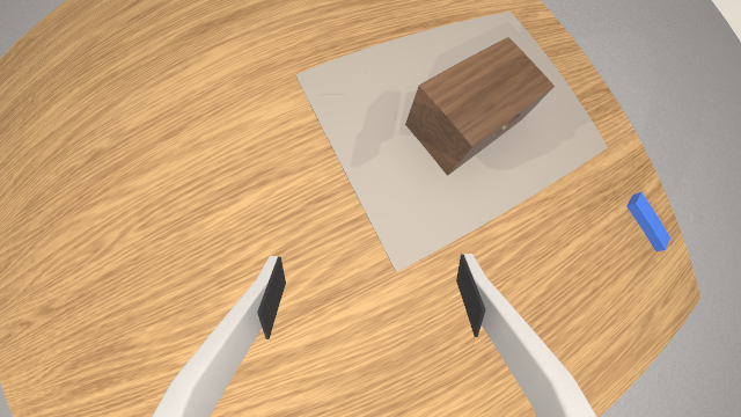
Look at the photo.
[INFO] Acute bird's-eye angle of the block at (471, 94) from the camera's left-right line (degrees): 37 degrees
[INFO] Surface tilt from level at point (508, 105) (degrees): 0 degrees
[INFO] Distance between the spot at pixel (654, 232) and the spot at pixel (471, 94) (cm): 27.3 centimetres
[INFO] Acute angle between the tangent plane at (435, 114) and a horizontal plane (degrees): 89 degrees
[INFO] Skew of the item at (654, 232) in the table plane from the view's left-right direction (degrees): 48 degrees
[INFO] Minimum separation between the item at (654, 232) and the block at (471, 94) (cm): 16.1 centimetres
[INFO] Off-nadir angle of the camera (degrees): 14 degrees
